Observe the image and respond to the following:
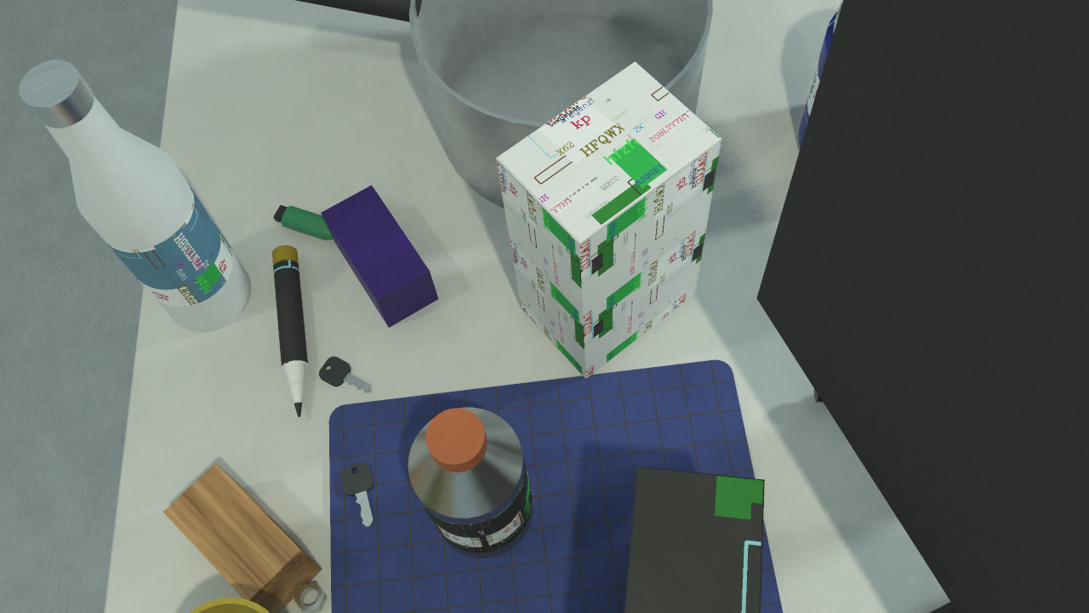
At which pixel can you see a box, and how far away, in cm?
[609, 214], 51.6 cm

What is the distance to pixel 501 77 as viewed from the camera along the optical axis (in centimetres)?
78.4

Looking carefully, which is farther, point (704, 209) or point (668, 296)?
point (668, 296)

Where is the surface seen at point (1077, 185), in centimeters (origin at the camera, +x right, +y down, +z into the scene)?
(14.1, -3.2, 26.9)

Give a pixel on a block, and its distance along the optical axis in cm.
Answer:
[242, 541], 58.4 cm

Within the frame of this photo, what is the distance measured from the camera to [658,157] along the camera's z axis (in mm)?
530

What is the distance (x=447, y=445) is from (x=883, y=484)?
211 mm

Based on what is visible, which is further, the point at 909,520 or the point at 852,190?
the point at 909,520

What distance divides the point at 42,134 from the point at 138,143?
1.340 meters

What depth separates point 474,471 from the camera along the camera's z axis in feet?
1.716

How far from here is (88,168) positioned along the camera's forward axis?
550 millimetres

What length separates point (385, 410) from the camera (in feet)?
2.189

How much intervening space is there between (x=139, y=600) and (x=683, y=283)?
1.291 feet

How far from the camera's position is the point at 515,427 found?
2.155 feet

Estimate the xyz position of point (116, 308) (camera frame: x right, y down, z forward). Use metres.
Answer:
(-0.663, 0.003, 1.574)

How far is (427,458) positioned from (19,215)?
1402mm

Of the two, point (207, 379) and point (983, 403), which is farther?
point (207, 379)

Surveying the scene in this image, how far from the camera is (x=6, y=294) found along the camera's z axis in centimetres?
159.7

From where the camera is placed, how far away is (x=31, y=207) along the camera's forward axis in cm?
166.8
